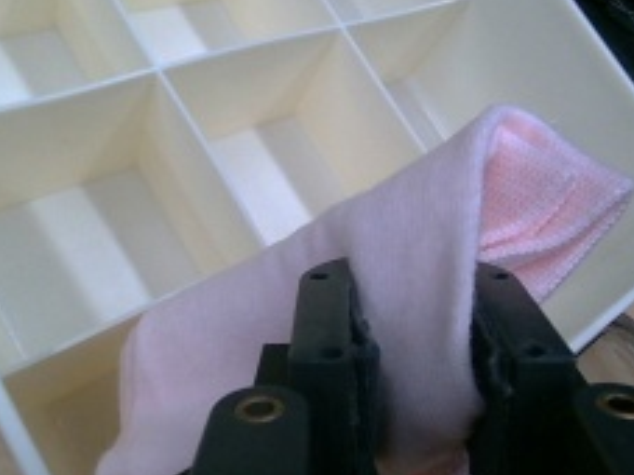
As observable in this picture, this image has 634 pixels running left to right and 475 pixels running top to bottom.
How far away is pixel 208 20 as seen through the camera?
0.24m

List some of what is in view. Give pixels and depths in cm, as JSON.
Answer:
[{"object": "folded pink cloth", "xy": [414, 280], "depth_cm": 8.6}]

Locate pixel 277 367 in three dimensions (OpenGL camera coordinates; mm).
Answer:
(-5, -18, -82)

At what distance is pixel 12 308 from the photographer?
0.556ft

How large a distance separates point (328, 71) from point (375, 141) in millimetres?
29

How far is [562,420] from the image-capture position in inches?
2.68

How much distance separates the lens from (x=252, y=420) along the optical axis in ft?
0.21

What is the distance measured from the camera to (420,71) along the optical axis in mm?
253

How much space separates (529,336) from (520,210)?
30mm

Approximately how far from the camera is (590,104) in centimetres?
20.4

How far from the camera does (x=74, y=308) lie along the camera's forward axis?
17.5 centimetres

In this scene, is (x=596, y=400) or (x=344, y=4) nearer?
(x=596, y=400)

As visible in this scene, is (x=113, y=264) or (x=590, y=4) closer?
(x=113, y=264)

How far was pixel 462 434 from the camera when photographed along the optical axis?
0.08 metres

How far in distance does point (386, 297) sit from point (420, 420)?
0.02 metres

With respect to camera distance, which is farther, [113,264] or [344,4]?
[344,4]

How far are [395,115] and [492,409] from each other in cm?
13.1

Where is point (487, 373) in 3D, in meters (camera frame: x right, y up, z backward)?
(0.021, -0.017, -0.074)
